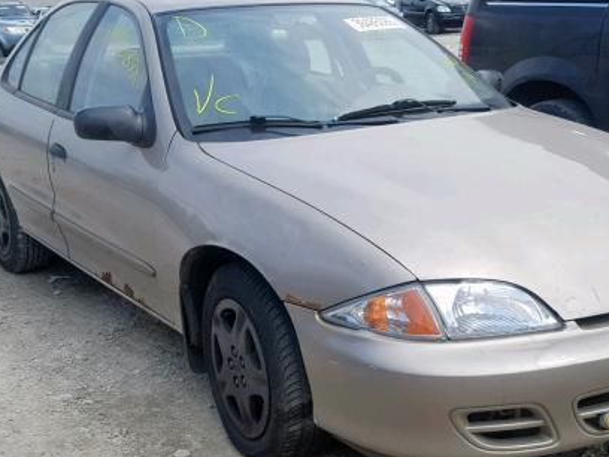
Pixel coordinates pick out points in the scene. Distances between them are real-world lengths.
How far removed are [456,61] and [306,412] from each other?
2057 millimetres

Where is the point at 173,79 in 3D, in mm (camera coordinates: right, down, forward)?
(-488, -557, 3601)

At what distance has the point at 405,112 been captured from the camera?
12.1 feet

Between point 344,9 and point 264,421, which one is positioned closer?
point 264,421

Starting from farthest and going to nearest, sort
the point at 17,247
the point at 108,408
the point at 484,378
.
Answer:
the point at 17,247, the point at 108,408, the point at 484,378

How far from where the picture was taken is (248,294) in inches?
116

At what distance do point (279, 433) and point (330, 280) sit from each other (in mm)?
550

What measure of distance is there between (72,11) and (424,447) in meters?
3.06

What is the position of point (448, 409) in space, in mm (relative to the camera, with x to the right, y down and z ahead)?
(381, 480, 2488)

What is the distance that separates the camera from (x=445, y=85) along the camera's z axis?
4.01 meters

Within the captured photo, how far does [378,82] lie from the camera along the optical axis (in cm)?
383

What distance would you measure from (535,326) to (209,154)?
4.34ft

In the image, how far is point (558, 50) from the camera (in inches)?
215

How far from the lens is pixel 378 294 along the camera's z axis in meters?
2.58

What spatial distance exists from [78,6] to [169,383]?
6.50 feet

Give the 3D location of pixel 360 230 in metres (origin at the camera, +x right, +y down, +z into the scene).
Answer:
(0.16, 0.01, 2.71)

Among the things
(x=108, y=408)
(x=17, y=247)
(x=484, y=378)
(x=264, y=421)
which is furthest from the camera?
(x=17, y=247)

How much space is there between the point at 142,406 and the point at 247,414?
664 millimetres

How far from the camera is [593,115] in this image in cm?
534

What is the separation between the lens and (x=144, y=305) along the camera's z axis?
3.77m

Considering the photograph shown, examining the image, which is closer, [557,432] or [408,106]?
[557,432]

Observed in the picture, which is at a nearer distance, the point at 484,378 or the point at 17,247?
the point at 484,378

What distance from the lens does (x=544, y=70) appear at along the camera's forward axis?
217 inches
